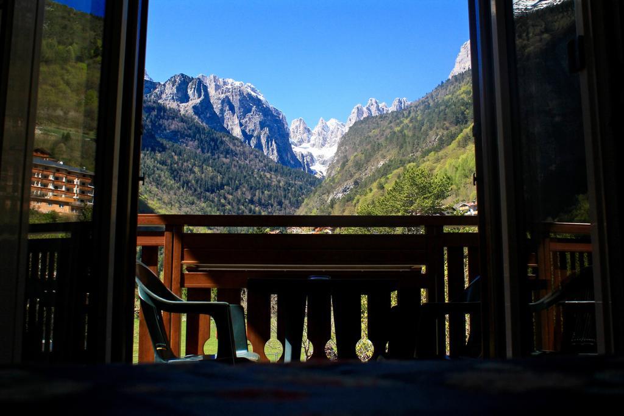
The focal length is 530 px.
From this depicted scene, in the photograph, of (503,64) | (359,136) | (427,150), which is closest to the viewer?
(503,64)

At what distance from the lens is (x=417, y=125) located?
19734 millimetres

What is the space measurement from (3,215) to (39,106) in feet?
1.07

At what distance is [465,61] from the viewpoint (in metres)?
19.9

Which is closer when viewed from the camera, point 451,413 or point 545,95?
point 451,413

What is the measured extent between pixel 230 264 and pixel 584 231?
7.72 feet

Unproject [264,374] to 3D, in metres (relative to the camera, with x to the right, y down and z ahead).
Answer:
(-0.05, 0.18, 0.56)

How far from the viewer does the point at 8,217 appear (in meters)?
1.25

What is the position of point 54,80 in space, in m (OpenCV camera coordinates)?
(-0.72, -0.36, 1.49)

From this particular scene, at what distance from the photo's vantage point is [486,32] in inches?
79.3

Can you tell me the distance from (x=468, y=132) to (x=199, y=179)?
901 centimetres

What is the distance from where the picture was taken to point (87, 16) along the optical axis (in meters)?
1.76

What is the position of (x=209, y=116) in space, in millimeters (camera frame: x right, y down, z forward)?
(-5133, -4597, 26562)

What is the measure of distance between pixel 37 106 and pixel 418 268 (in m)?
2.57

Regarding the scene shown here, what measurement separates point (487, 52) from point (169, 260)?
2280mm

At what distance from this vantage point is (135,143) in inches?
80.9

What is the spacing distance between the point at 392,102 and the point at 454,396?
22767 millimetres

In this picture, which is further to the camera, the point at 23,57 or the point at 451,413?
the point at 23,57

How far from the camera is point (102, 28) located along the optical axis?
188 cm

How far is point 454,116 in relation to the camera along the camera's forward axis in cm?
1848

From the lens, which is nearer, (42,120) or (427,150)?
(42,120)

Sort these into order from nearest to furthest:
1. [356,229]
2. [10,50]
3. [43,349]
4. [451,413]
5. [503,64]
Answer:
[451,413], [10,50], [43,349], [503,64], [356,229]

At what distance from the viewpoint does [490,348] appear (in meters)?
1.97
